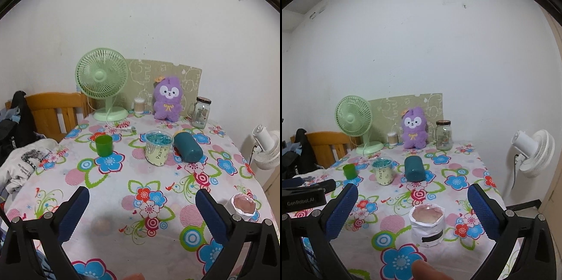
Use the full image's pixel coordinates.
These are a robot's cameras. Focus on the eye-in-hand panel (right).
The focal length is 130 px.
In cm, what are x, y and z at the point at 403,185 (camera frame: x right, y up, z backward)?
(-5.8, -14.5, -40.7)

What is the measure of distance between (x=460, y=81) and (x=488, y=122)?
291 mm

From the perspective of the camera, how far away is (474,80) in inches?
26.33

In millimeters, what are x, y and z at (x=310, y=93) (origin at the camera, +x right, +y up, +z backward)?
(-955, 427, -788)

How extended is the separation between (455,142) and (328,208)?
0.748m

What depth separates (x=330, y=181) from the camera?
15.9cm

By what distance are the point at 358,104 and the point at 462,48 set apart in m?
0.660

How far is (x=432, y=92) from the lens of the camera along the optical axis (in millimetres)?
721

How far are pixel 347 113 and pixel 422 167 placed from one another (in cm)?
46.4

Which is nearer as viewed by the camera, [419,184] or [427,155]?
[419,184]

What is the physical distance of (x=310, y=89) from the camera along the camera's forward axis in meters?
0.777

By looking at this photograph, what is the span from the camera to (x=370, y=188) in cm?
39.0

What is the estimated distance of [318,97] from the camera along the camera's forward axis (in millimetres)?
794

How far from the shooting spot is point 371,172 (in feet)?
1.608

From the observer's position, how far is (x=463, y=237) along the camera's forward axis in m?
0.209

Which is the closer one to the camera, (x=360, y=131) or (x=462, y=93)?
(x=360, y=131)

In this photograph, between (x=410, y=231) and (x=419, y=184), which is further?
(x=419, y=184)
